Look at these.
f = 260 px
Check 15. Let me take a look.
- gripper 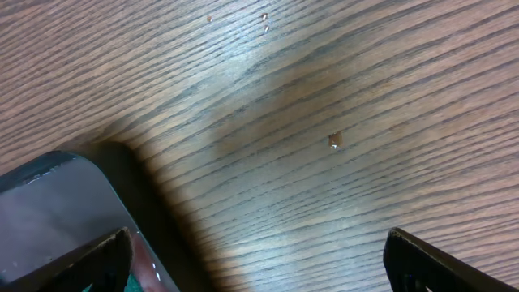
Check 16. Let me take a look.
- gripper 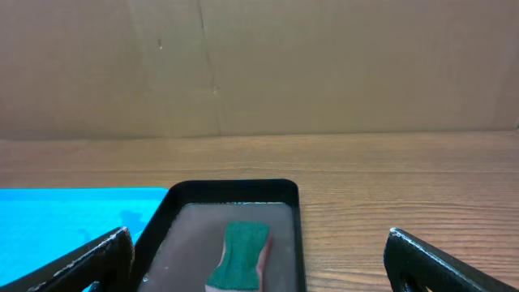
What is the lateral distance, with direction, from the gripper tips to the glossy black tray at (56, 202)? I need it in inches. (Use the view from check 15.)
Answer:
6.0 in to the left
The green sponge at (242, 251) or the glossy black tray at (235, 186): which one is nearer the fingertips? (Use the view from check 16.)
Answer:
the green sponge
